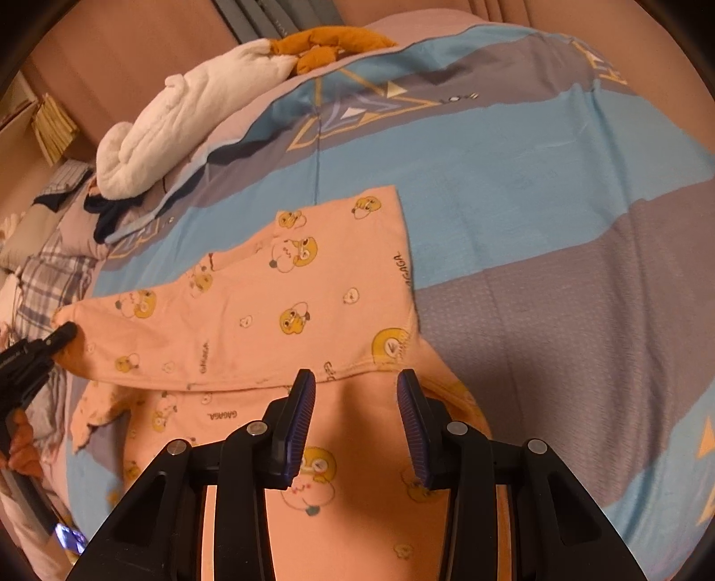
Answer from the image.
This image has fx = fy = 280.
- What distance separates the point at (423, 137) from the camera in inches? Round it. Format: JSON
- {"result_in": 11}
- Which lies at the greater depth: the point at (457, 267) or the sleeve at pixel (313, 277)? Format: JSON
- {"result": "sleeve at pixel (313, 277)"}
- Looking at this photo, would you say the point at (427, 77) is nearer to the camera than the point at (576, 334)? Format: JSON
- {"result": false}
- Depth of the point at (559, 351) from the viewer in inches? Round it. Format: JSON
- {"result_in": 5}
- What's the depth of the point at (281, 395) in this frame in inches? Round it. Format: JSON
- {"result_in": 7}
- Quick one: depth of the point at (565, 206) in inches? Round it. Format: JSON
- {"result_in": 7}
